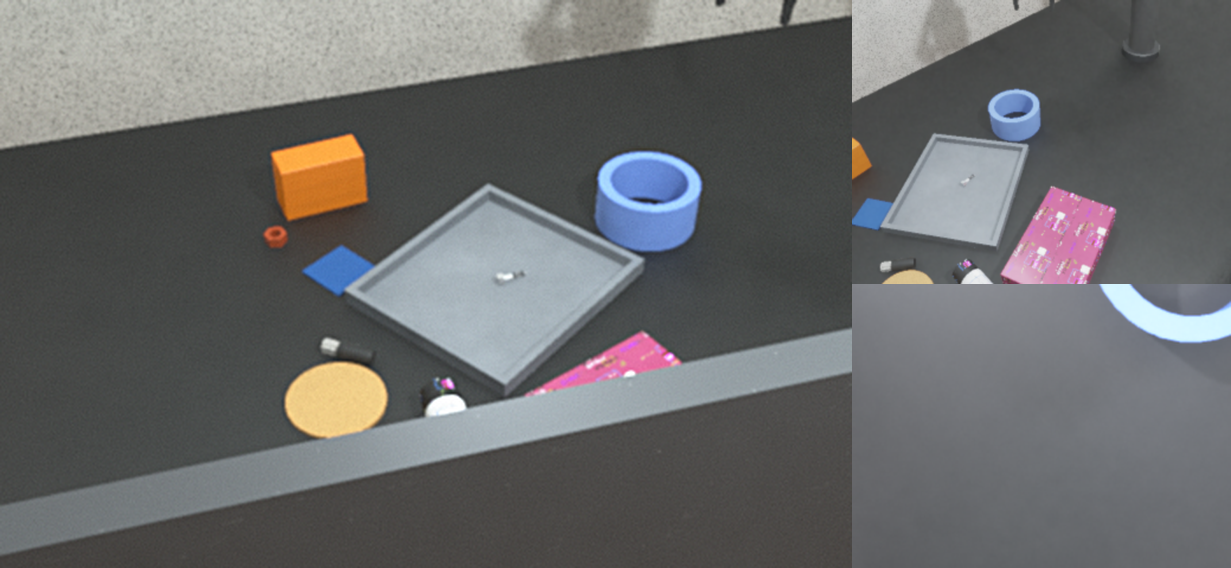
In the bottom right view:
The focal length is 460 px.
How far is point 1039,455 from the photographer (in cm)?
29.2

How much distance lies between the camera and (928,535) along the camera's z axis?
31.9 centimetres

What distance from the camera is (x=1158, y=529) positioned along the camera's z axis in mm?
283

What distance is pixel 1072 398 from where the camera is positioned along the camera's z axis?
0.280m

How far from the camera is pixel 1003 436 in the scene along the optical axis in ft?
0.966
